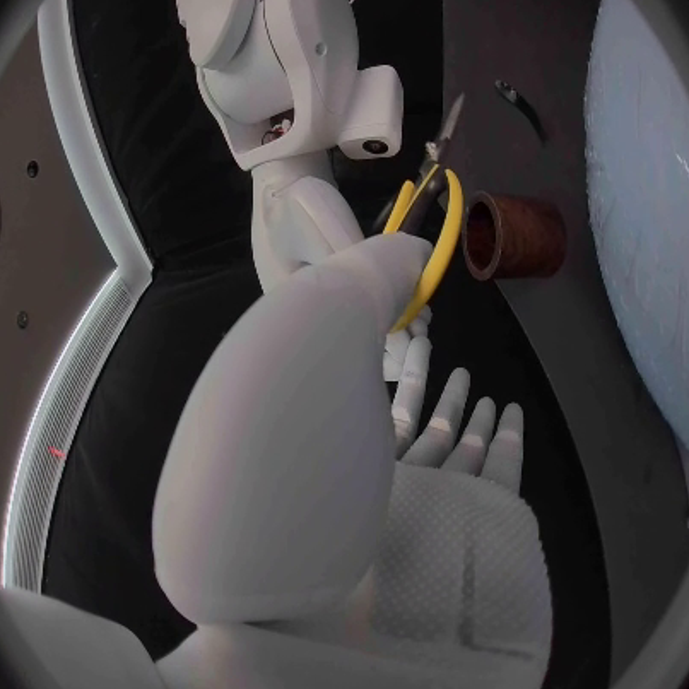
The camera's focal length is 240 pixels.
[request] Let me know the depth of the spot at pixel (245, 233).
1: 26 cm
2: 110 cm
3: 12 cm
4: 53 cm
[reply] 2: 110 cm
[request] Is the spot at pixel (224, 235) set back farther from the camera than the spot at pixel (494, 267)?
1: Yes
2: No
[reply] 1: Yes
[request] Find the distance between the spot at pixel (224, 317) and the camera.
1: 419 cm
2: 249 cm
3: 88 cm
4: 148 cm
[reply] 3: 88 cm
[request] The spot at pixel (513, 166) to the spot at pixel (144, 361), how far?
1: 77 cm
2: 45 cm
3: 131 cm
4: 27 cm
[reply] 3: 131 cm
[request] depth of the spot at pixel (144, 361)
1: 341 cm
2: 40 cm
3: 166 cm
4: 81 cm
[reply] 4: 81 cm
